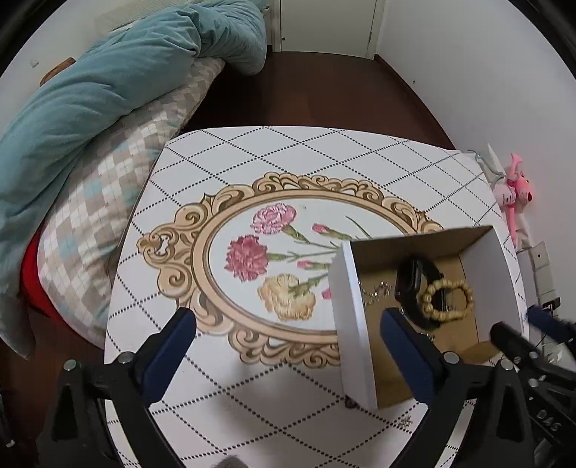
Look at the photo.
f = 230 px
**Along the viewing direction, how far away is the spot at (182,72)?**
36.1 cm

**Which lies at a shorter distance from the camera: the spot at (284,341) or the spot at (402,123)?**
the spot at (284,341)

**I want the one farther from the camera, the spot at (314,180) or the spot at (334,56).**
the spot at (334,56)

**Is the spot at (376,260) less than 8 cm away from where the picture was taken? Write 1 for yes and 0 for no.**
0

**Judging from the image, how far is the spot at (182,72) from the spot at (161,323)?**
47.9 cm

